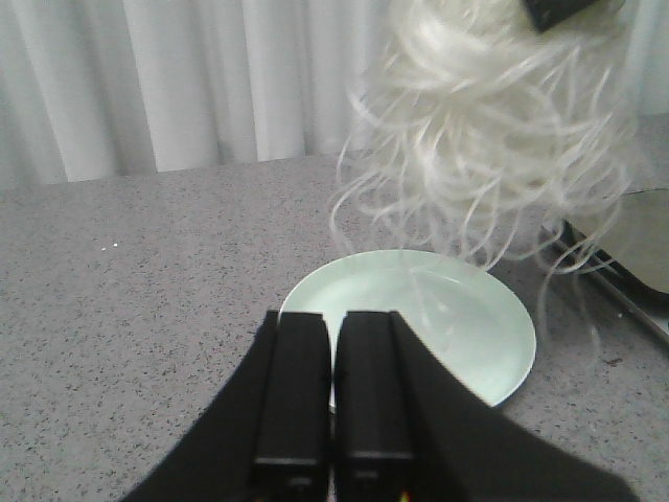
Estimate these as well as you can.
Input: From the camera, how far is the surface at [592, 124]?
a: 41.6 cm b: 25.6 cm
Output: b
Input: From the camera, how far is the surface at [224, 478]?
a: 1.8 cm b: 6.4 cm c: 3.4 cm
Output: b
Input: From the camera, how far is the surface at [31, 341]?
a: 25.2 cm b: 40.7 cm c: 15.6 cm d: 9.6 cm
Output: b
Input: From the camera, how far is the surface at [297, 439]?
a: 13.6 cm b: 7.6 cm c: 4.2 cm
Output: b
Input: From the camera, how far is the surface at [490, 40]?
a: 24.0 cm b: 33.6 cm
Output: a
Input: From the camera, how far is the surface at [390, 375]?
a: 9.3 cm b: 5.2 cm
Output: a
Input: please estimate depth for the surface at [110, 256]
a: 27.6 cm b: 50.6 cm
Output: b
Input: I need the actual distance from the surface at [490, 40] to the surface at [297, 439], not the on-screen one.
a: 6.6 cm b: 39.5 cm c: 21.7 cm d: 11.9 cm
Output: c
